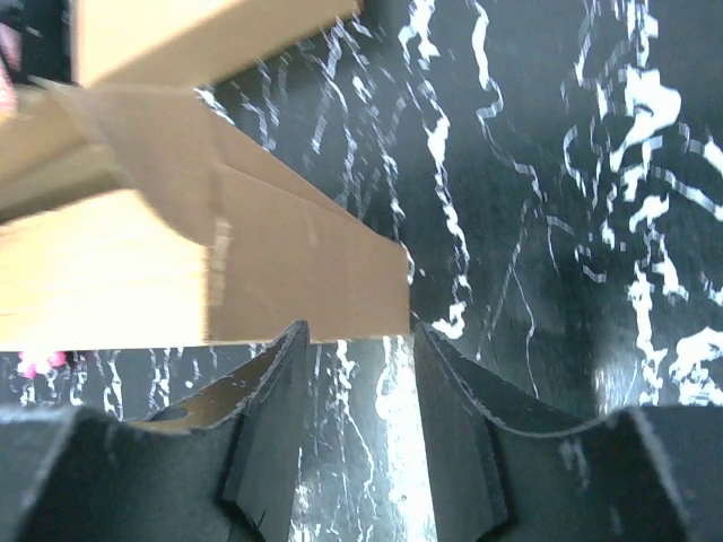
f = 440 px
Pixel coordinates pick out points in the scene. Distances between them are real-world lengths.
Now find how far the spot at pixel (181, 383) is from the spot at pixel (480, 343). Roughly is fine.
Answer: Approximately 27 cm.
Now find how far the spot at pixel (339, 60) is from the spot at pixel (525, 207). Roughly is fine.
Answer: Approximately 19 cm.
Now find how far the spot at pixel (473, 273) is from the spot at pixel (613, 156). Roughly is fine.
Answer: Approximately 11 cm.
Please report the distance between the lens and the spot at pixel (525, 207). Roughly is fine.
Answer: Its depth is about 27 cm.
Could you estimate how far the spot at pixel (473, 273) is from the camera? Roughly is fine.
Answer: Depth: 29 cm.
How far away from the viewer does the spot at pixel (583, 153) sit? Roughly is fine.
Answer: Estimated at 26 cm.
